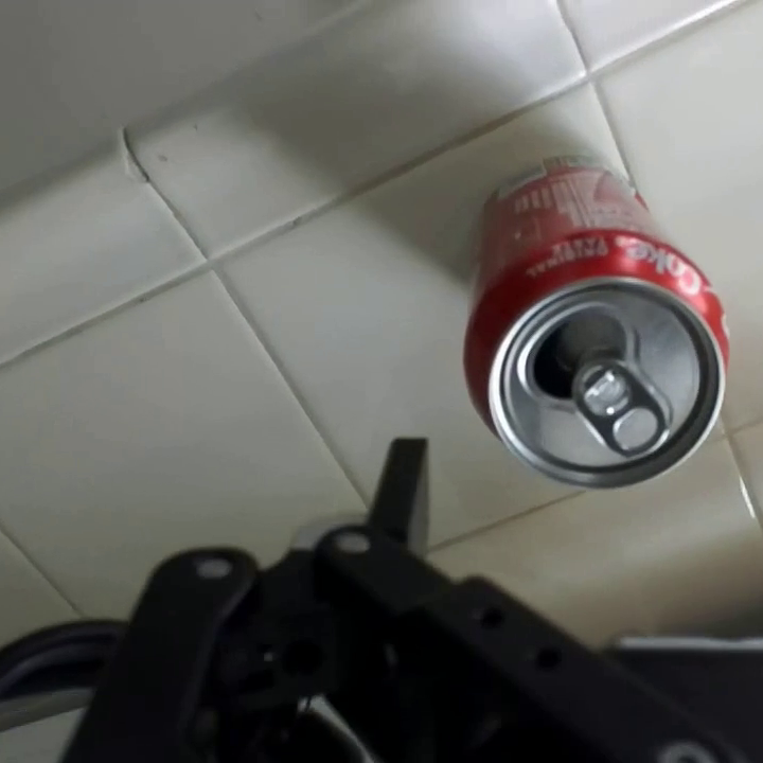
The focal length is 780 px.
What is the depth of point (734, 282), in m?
0.294
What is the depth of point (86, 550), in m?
0.349
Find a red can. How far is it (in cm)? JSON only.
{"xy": [595, 332], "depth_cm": 17.5}
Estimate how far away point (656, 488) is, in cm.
33.6
